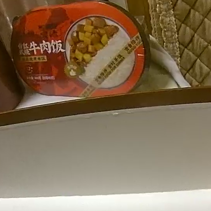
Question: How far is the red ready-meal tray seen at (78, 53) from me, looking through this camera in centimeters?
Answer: Approx. 38.0 cm

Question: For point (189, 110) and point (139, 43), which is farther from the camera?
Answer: Point (139, 43)

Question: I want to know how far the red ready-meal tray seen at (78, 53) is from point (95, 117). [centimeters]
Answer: Approx. 19.2 cm

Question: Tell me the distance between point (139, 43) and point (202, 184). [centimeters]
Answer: Approx. 17.8 cm

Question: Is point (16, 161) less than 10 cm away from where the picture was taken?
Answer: No

